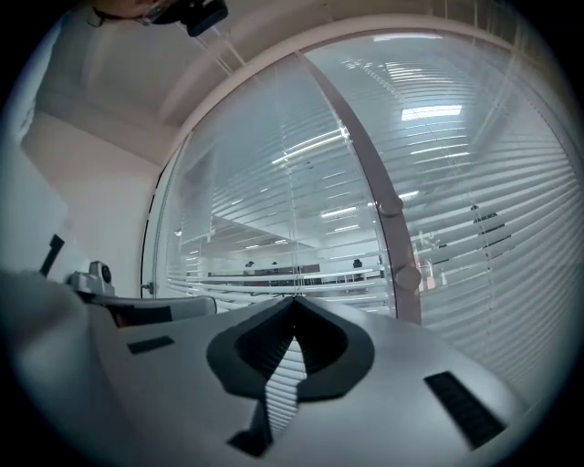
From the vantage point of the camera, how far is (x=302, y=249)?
0.253 metres

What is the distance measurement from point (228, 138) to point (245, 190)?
1.143 ft

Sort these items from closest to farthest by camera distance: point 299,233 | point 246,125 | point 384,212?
1. point 384,212
2. point 299,233
3. point 246,125

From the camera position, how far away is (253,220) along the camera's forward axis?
0.318 metres

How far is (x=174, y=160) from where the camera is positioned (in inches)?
36.08

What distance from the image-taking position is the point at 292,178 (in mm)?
297

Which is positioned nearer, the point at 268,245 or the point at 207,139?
the point at 268,245

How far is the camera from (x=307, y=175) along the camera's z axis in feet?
0.922

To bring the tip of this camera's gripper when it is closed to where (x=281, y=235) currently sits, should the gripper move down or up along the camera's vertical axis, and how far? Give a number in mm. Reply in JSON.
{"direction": "up", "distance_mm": 44}

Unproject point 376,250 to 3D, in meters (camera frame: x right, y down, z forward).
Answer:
(0.130, 0.029, 0.194)

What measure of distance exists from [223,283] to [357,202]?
1.233 ft

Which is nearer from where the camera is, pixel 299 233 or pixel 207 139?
pixel 299 233

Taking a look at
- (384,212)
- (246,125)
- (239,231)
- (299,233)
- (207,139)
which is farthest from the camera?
(207,139)

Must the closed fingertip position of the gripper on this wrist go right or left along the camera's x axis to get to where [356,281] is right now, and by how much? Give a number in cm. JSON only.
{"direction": "right", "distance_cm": 10.6}

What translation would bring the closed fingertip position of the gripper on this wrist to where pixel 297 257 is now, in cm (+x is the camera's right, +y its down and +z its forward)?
(1.5, -0.4, 14.9)

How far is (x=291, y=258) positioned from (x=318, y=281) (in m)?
0.066

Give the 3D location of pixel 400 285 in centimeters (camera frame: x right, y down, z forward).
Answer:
(13.9, 6.9, 14.5)

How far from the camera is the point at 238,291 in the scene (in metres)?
0.306

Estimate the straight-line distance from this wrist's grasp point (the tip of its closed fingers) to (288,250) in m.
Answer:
0.161

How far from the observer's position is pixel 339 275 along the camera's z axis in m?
0.212

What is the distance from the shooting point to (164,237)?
24.88 inches

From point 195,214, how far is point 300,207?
0.447 m

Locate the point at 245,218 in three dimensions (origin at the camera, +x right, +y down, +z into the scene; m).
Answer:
(-0.122, -0.033, 0.342)

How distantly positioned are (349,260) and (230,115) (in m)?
0.861

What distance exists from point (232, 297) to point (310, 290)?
0.210 meters

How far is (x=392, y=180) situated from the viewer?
0.188m

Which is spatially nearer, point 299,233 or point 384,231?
point 384,231
